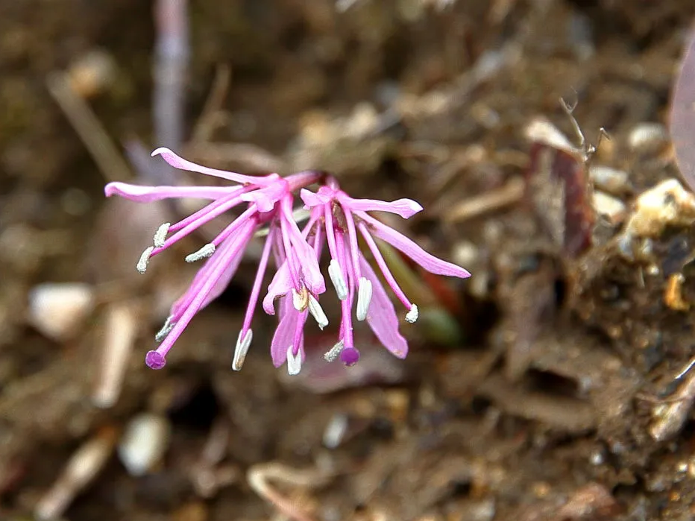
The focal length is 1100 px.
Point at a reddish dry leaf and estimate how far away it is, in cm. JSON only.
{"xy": [561, 189], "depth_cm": 10.3}
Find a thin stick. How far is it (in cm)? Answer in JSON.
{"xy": [88, 129], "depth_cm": 14.0}
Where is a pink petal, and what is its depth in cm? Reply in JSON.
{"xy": [164, 192], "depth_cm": 9.1}
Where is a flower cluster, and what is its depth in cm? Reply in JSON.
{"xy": [288, 260], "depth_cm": 9.1}
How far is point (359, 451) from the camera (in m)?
0.115
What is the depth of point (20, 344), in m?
0.133
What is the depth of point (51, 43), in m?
0.142
